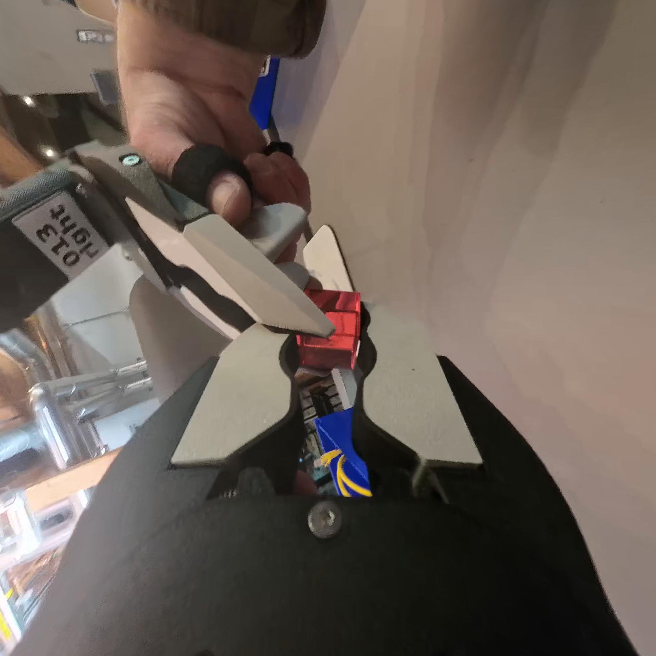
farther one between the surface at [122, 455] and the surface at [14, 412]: the surface at [14, 412]
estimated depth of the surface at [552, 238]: 0.173 m
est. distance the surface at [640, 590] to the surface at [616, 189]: 0.274 m
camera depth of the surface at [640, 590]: 0.196 m
